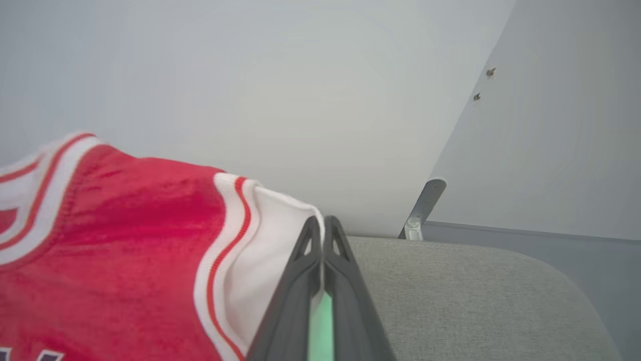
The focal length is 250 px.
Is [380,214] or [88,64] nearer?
[88,64]

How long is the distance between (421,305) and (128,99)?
45.5 centimetres

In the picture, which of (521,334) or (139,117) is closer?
(521,334)

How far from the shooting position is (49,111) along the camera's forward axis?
0.34 m

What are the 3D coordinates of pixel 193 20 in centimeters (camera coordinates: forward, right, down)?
(25.9, -13.5, -17.0)

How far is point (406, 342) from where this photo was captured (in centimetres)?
25.0

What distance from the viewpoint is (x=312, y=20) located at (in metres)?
0.26

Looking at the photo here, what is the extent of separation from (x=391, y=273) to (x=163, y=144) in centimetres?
38.2

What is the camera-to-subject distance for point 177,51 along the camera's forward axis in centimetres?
28.3

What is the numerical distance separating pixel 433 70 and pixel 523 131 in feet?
0.70

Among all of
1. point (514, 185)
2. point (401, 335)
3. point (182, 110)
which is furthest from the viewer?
point (514, 185)

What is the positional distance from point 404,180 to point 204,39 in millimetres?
351

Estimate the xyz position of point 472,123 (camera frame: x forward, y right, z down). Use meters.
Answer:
(0.376, 0.233, -0.086)

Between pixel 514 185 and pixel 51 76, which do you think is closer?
pixel 51 76

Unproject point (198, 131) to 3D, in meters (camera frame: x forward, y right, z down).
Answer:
(0.364, -0.179, -0.072)

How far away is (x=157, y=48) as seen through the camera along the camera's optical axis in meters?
0.28

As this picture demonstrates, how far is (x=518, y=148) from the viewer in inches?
15.97

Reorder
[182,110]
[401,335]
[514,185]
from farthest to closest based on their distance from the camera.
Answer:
[514,185] > [182,110] > [401,335]

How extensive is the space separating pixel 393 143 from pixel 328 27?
0.18 m

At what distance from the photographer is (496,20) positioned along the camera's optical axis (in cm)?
24.9

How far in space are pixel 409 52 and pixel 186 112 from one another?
29.8 centimetres

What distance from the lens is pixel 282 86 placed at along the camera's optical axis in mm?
310

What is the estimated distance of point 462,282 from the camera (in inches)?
11.96
